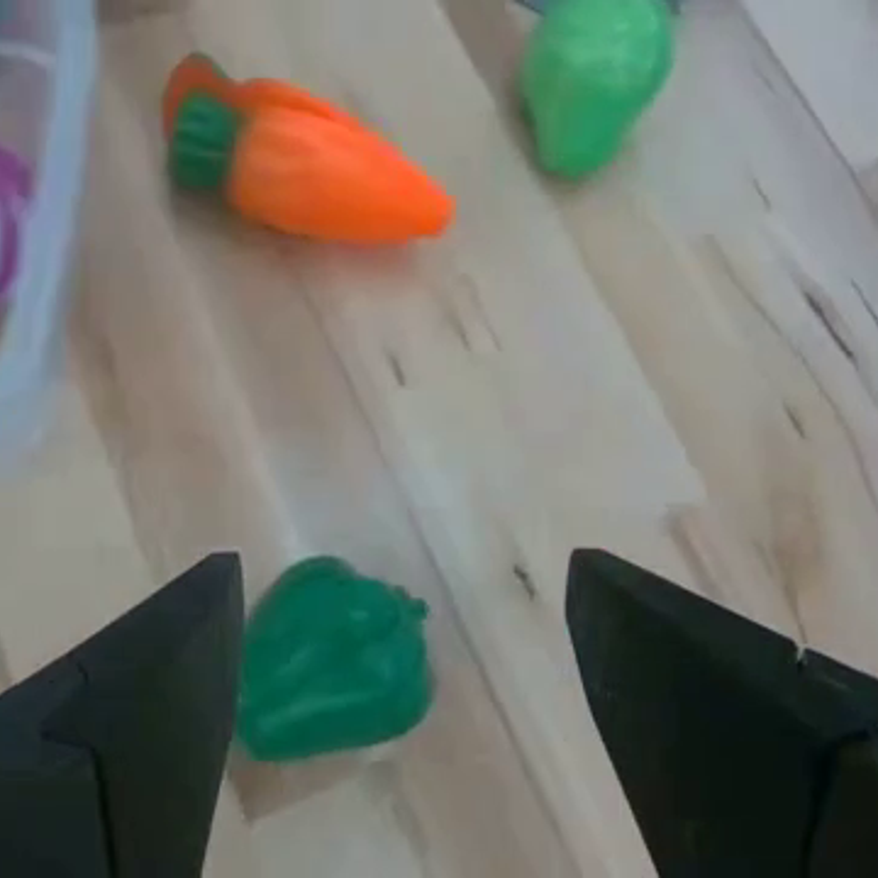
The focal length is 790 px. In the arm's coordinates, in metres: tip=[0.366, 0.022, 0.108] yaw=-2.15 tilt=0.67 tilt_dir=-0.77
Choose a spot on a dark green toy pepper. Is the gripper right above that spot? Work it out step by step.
Dark green toy pepper: at (337, 674)
Going straight down, the gripper lands at: (324, 625)
Gap right in the picture ≈ 0.004 m
Gap up in the picture ≈ -0.011 m
Picture right, in the arm's axes = (cos(yaw), sin(yaw)) = (cos(-2.15), sin(-2.15)) = (-0.547, -0.837)
Picture up, in the arm's axes = (-sin(yaw), cos(yaw)) = (0.837, -0.547)
Move = gap right × picture right + gap up × picture up = 0.004 × (-0.547, -0.837) + (-0.011) × (0.837, -0.547) = (-0.011, 0.003) m
New position = tip + move = (0.366, 0.022) + (-0.011, 0.003) = (0.355, 0.025) m
Distance to move = √((-0.011)² + 0.003²) = 0.011 m
Lined up (within 0.02 m)? 0.011 < 0.02, so yes
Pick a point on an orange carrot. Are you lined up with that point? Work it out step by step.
Orange carrot: at (315, 179)
Going straight down, the gripper lands at: (324, 625)
Gap right in the picture ≈ -0.001 m
Gap up in the picture ≈ 0.132 m
Picture right, in the arm's axes = (cos(yaw), sin(yaw)) = (cos(-2.15), sin(-2.15)) = (-0.547, -0.837)
Picture up, in the arm's axes = (-sin(yaw), cos(yaw)) = (0.837, -0.547)
Move = gap right × picture right + gap up × picture up = -0.001 × (-0.547, -0.837) + 0.132 × (0.837, -0.547) = (0.111, -0.071) m
New position = tip + move = (0.366, 0.022) + (0.111, -0.071) = (0.477, -0.049) m
Distance to move = √(0.111² + (-0.071)²) = 0.132 m
Lined up (within 0.02 m)? 0.132 ≥ 0.02, so no
